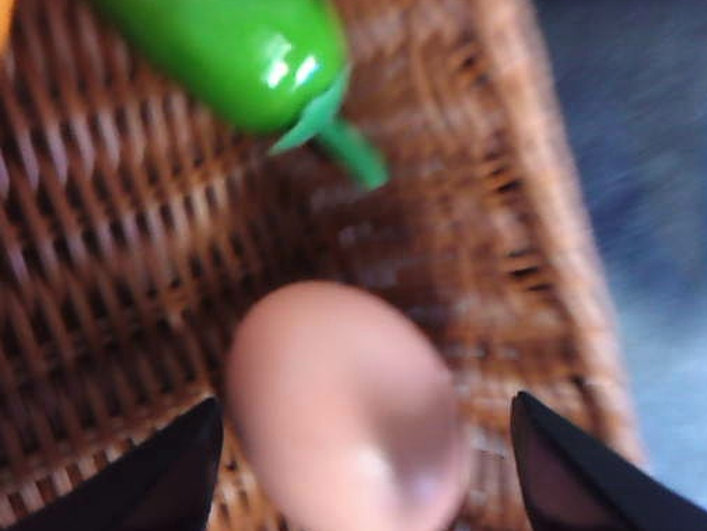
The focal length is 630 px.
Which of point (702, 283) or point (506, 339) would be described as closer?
point (506, 339)

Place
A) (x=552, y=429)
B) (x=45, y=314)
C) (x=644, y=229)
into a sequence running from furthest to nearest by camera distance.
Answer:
(x=644, y=229)
(x=45, y=314)
(x=552, y=429)

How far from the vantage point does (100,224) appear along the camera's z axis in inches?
5.28

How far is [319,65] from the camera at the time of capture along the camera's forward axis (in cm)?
11.7

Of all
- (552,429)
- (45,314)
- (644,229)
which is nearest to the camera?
(552,429)

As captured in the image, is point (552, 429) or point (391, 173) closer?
point (552, 429)

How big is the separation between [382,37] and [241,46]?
0.106 feet

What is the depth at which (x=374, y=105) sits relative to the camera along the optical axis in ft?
0.444

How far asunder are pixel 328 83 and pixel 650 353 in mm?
185

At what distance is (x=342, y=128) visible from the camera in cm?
12.6

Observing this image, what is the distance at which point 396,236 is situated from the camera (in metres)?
0.143

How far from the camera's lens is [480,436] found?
150 millimetres

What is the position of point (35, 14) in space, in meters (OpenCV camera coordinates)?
(-0.062, -0.049, 0.126)

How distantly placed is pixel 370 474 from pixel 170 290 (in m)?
0.059

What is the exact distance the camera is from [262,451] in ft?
0.406

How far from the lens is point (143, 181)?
0.453 ft

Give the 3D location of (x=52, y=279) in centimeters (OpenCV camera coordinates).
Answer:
(-6.0, 0.3, 12.9)

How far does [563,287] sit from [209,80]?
3.13 inches

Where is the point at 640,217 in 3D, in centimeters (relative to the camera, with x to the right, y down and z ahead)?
(10.9, -1.8, 23.8)

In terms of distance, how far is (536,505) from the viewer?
0.110 m

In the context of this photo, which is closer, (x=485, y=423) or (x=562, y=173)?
(x=562, y=173)

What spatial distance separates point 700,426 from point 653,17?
0.542 feet

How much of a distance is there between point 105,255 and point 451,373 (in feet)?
0.264
